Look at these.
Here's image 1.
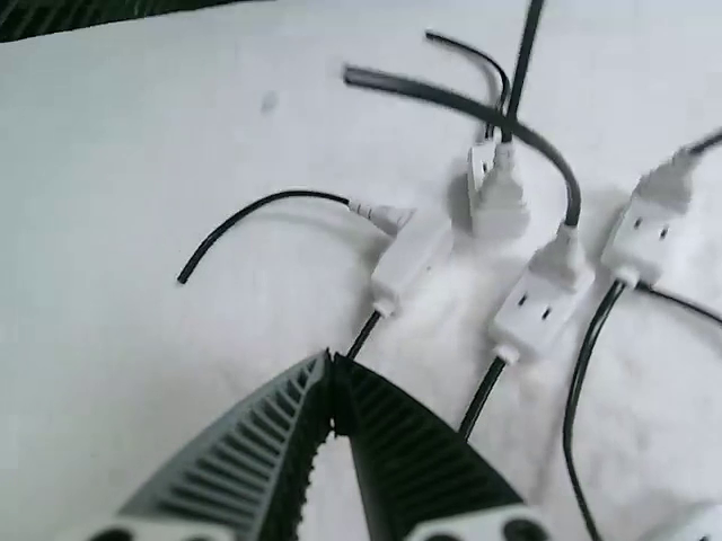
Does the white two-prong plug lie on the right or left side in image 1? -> right
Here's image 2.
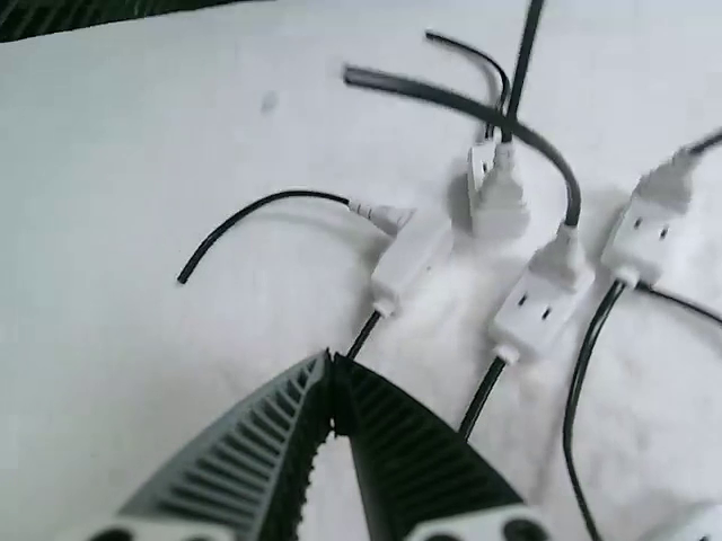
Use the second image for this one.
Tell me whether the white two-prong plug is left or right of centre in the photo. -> right
